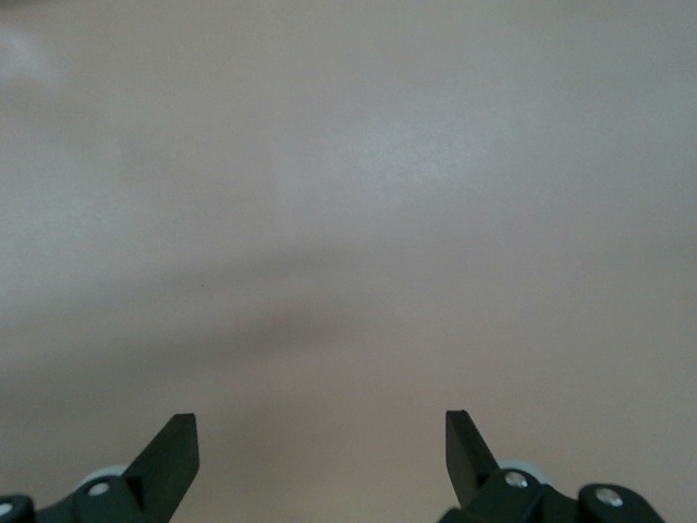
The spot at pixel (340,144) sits 22.8 in from the camera.
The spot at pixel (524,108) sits 22.6 in from the camera.
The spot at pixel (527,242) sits 23.6 in from the camera.
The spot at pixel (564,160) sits 23.0 in from the camera.
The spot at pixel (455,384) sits 24.7 in from the camera.
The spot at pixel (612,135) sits 22.8 in from the camera.
